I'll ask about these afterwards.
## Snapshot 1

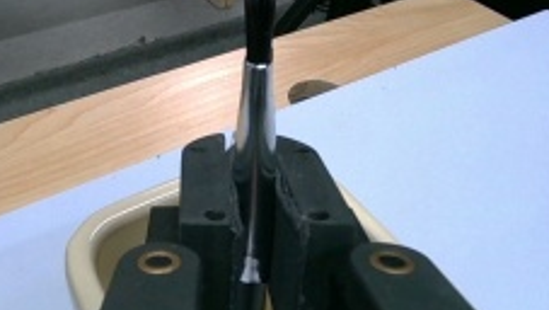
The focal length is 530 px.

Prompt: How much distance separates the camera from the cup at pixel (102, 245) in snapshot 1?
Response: 13.3 cm.

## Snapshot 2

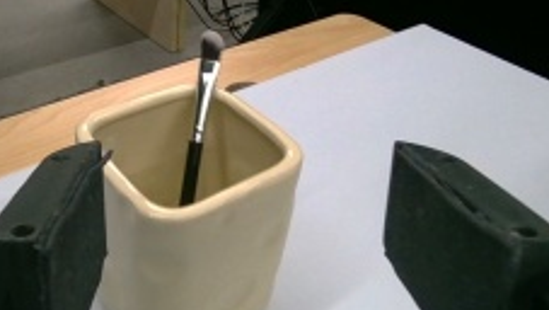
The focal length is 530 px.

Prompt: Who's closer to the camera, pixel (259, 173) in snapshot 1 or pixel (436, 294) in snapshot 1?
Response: Pixel (436, 294) in snapshot 1.

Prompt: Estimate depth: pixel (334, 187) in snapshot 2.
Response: 38.4 cm.

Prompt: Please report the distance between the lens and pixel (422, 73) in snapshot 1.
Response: 41.0 cm.

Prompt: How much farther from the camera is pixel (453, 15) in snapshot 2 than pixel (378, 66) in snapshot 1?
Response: 92.8 cm.

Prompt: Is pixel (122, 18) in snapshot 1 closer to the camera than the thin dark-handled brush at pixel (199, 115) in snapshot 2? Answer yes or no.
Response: No.

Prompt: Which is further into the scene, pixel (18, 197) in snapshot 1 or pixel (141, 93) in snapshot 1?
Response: Pixel (141, 93) in snapshot 1.

